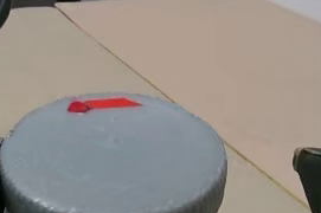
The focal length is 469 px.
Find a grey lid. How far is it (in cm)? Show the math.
Location: (113, 158)
Endpoints: (0, 172), (225, 172)
Size in the image = 225 - 0 = 225 px
Actual size ≈ 4.3 cm
Distance from the camera = focal length * actual size / size in the image = 469 * 4.3 / 225 = 9.0 cm
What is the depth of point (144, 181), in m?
0.082
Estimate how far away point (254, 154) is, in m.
0.407
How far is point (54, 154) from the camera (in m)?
0.087
